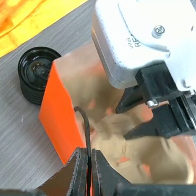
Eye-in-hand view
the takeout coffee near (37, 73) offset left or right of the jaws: Left: 10.0cm.
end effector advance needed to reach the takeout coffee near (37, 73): 26.4cm.
